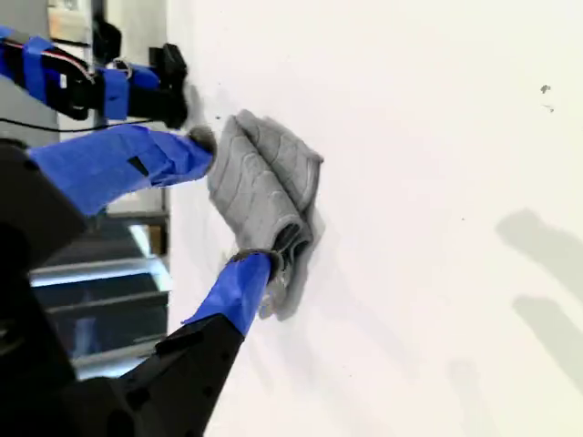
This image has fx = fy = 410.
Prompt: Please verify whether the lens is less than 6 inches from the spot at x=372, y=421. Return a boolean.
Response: False

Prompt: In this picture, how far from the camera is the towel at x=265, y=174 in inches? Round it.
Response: 14 inches

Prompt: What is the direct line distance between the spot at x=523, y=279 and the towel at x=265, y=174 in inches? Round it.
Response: 9 inches

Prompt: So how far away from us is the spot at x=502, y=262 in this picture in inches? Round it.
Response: 8 inches

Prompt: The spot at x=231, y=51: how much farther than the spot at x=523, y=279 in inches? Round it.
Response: 10 inches

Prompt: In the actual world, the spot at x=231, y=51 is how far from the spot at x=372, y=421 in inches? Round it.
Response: 15 inches

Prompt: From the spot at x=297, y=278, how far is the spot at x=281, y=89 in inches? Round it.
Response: 7 inches

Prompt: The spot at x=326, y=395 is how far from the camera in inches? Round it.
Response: 13 inches

